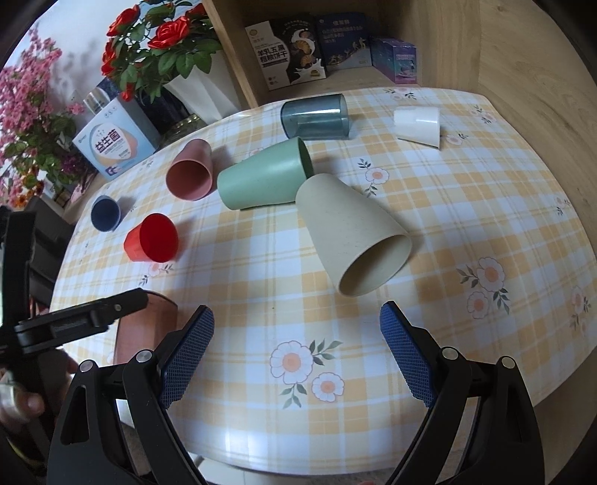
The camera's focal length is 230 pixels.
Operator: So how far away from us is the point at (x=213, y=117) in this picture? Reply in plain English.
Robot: The depth is 17.3 inches.
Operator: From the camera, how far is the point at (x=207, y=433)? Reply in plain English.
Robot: 6.1 inches or so.
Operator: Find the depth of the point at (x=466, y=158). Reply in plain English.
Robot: Roughly 9.4 inches from the viewpoint.
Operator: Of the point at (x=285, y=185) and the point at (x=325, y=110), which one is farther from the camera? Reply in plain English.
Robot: The point at (x=325, y=110) is the more distant one.
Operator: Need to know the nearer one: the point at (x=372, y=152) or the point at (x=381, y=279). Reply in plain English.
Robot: Looks like the point at (x=381, y=279).
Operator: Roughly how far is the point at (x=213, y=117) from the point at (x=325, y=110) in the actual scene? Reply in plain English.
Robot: 11.8 inches or so.
